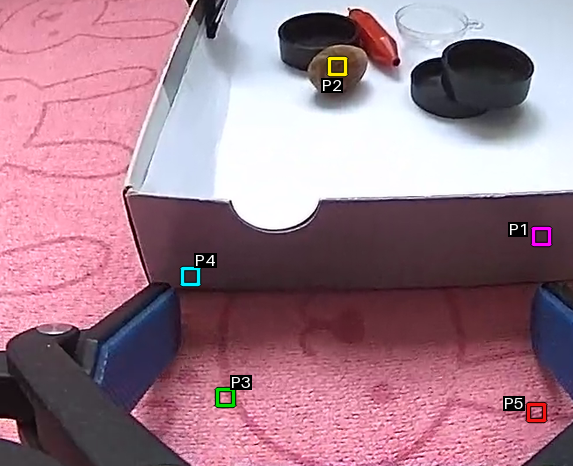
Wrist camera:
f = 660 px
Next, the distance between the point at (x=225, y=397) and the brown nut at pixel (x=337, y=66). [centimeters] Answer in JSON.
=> {"result_cm": 13.0}
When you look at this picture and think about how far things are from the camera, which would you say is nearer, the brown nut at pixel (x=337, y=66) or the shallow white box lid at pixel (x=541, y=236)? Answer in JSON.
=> {"result": "shallow white box lid"}
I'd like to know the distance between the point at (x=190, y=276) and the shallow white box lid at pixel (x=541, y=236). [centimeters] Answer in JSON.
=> {"result_cm": 9.1}
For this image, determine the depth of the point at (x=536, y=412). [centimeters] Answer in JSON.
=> {"result_cm": 14.4}
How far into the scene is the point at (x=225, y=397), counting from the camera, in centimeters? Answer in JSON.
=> {"result_cm": 15.6}
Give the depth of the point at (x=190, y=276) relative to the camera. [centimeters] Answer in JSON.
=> {"result_cm": 17.4}
